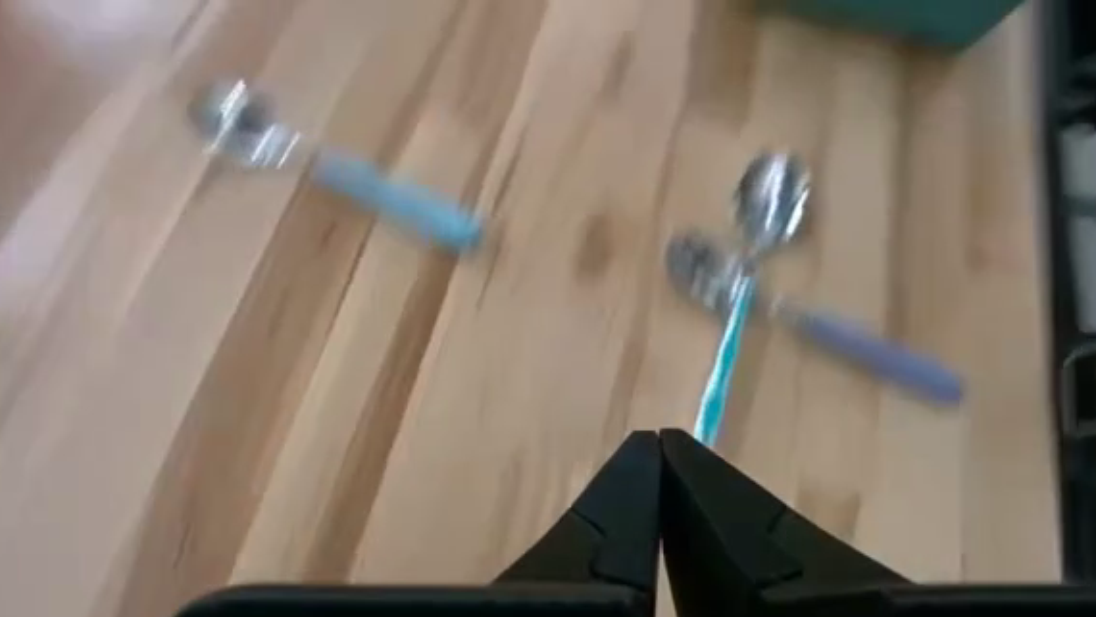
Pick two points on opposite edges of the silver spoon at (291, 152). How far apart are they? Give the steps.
Physical size ≈ 15.6 cm
Edges: (196, 98), (458, 248)
Size in the image = √((458 - 196)² + (248 - 98)²) = 302 px
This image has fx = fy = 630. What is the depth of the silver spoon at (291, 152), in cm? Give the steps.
Distance from the camera = focal length · physical size / size in the image = 630 · 15.6 / 302 = 32.5 cm
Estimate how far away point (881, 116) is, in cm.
37.5
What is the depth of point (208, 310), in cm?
27.7
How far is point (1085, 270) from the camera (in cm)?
35.9
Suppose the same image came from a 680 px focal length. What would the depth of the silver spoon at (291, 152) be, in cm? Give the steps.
Distance from the camera = focal length · physical size / size in the image = 680 · 15.6 / 302 = 35.1 cm
